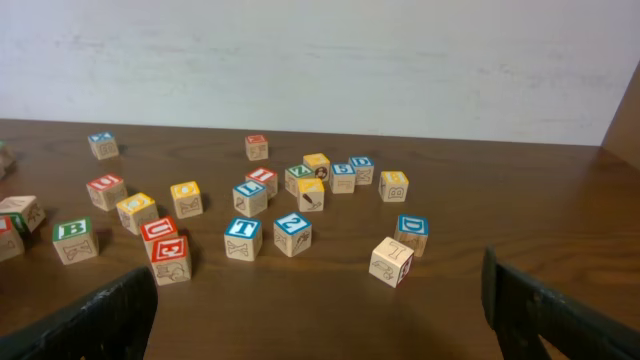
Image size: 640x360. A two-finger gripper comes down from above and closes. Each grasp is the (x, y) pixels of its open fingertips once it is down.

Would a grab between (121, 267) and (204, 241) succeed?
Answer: Yes

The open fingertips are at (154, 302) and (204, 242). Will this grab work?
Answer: Yes

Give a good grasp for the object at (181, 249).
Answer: [[138, 268], [197, 247]]

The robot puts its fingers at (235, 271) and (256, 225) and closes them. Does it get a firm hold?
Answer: Yes

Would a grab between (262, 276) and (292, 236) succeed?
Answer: No

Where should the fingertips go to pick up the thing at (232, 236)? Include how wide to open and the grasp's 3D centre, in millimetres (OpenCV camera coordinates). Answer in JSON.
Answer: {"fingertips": [[221, 240], [269, 251]], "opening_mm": 54, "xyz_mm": [-75, 70, 339]}

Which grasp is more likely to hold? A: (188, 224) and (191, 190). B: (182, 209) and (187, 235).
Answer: A

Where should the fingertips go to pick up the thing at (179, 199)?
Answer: [[165, 211], [209, 201]]

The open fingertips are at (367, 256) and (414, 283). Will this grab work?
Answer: Yes

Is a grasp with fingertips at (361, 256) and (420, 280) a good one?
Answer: Yes

